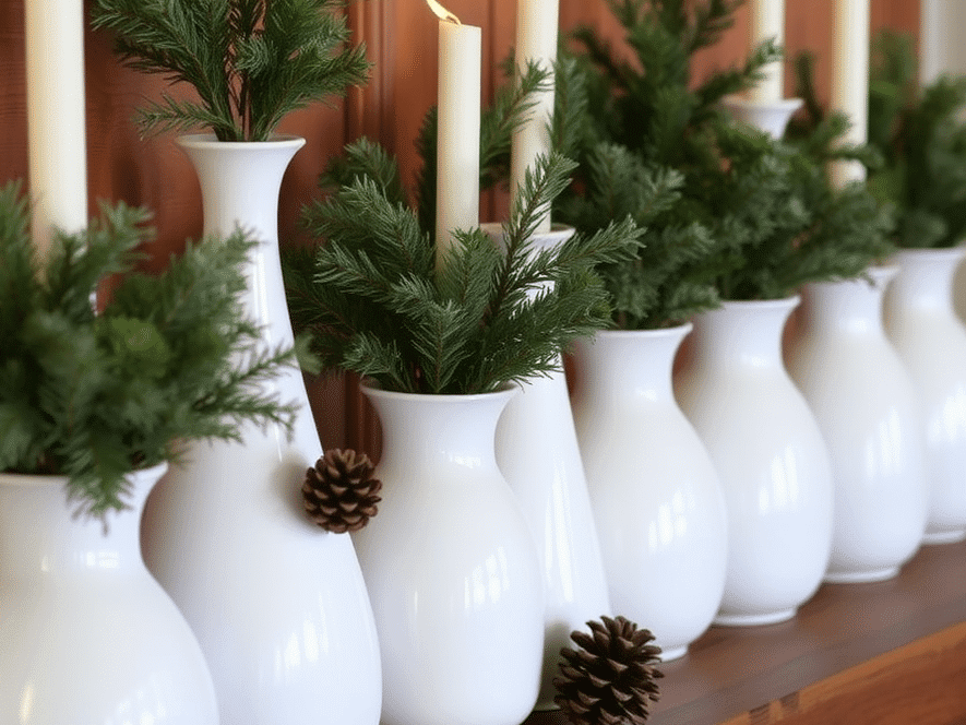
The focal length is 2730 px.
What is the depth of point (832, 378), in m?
1.53
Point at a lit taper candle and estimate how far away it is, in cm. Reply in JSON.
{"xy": [52, 15], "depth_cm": 116.6}
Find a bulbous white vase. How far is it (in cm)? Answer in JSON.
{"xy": [265, 547], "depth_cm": 120.1}
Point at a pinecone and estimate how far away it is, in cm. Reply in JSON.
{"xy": [608, 675], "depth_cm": 127.0}
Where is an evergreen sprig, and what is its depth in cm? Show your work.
Position in the image: (449, 302)
Endpoints: (286, 271), (608, 299)
Apparent size = sqrt((608 - 286)**2 + (299 - 271)**2) = 323 px
Real size ~ 15.0 cm
Depth = focal length * real size / apparent size = 2730 * 15.0 / 323 = 126.8 cm
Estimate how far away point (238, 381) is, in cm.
113.7
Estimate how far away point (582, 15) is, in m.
1.58
